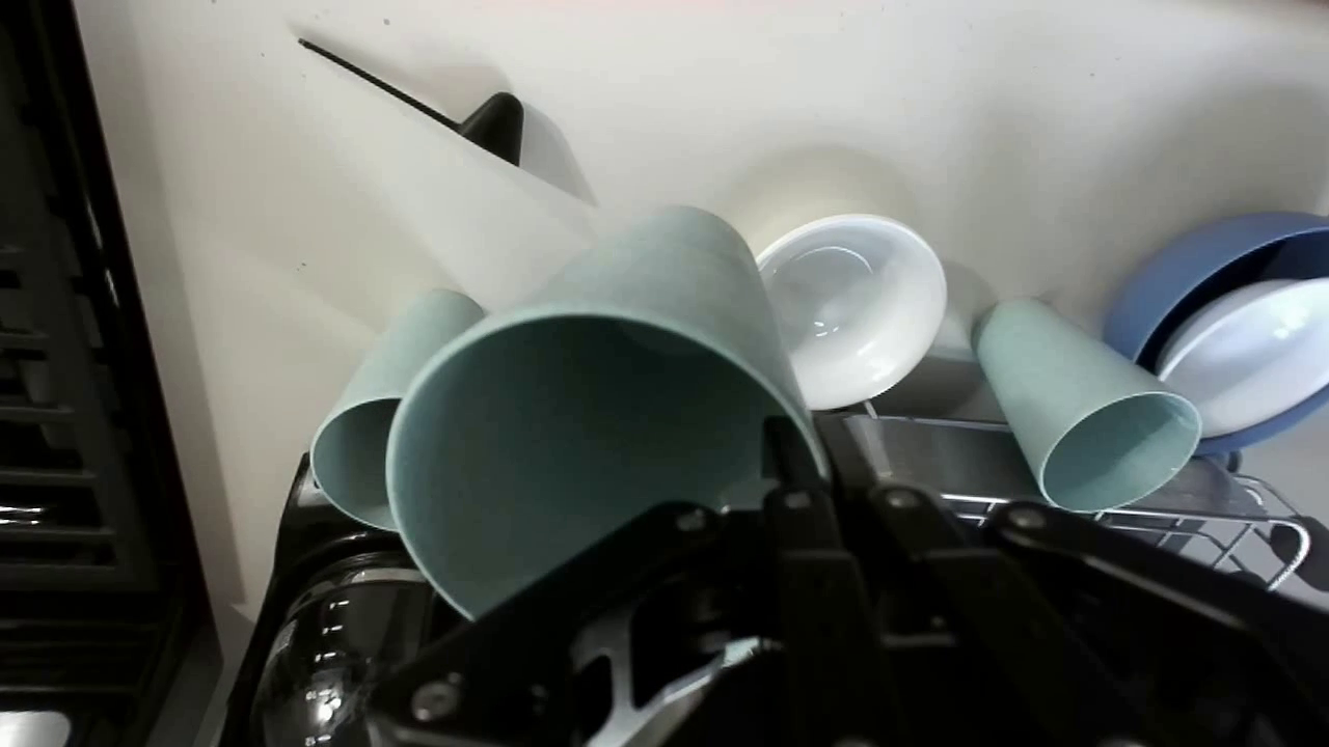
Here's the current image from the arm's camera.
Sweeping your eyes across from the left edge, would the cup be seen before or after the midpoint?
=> After
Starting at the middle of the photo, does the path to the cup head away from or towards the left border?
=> Away from
